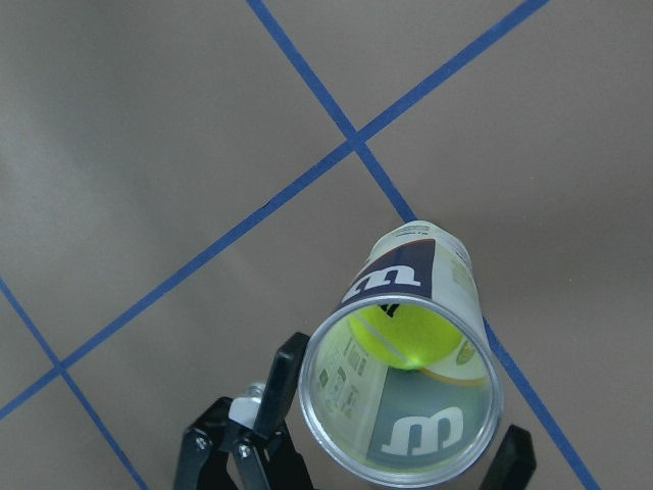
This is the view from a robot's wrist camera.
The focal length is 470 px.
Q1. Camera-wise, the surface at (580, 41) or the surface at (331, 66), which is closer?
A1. surface at (580, 41)

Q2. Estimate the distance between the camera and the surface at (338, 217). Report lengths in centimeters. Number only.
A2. 38.5

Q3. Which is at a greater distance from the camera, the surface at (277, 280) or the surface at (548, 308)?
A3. surface at (277, 280)

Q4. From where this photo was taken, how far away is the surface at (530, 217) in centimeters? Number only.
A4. 34.5

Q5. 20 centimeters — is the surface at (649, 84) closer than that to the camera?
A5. No.

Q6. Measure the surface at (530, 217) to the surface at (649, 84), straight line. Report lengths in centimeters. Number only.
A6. 11.3

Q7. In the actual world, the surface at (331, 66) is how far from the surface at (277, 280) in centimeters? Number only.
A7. 18.1

